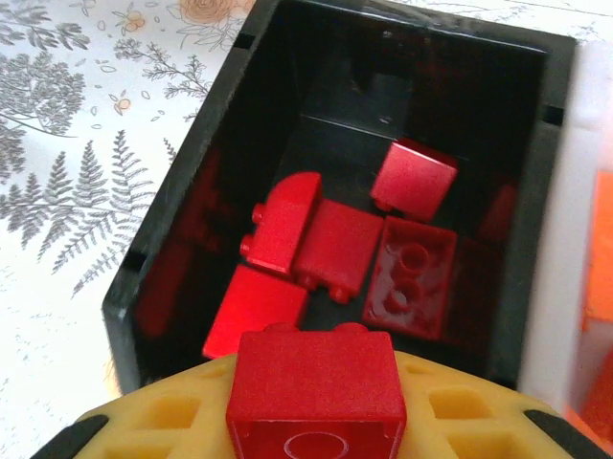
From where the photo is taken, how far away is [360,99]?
0.186 m

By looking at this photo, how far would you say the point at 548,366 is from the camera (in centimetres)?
9.8

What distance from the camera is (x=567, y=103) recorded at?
12.2 centimetres

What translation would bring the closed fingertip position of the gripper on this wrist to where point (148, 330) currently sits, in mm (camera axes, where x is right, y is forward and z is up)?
(-55, 31, 2)

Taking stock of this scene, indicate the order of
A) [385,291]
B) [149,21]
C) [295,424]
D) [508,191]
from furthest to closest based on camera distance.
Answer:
[149,21], [385,291], [508,191], [295,424]

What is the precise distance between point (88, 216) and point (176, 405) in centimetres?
17.5

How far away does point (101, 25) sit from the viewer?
25.4 cm

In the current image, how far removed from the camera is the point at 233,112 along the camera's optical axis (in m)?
0.136

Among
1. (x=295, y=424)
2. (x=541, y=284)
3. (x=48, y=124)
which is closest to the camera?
(x=295, y=424)

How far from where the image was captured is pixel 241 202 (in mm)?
169

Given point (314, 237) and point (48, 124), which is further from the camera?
point (48, 124)

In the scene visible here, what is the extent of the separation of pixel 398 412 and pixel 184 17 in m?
0.275

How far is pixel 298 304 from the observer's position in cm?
15.2

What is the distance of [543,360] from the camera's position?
0.098 m

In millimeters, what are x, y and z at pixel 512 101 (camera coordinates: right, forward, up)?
(81, 148, 51)

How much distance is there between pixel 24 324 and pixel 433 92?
233mm

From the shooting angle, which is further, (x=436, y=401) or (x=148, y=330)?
(x=148, y=330)

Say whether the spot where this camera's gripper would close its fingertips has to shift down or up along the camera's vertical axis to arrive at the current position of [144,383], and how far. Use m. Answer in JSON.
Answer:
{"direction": "down", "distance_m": 0.019}

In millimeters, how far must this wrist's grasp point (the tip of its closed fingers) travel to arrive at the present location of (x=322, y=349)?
23

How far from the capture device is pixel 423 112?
0.584 ft

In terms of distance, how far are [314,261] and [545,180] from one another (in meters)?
0.093

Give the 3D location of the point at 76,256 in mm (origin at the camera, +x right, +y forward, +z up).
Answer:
(-127, 202, -15)

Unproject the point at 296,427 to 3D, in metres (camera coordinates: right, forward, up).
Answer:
(-0.002, 0.065, -0.035)

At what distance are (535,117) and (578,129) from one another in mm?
13

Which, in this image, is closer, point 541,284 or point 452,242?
point 541,284

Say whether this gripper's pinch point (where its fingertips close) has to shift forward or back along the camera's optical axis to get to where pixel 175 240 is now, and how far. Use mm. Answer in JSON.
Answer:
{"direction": "forward", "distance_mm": 31}

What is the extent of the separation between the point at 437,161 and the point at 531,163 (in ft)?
0.177
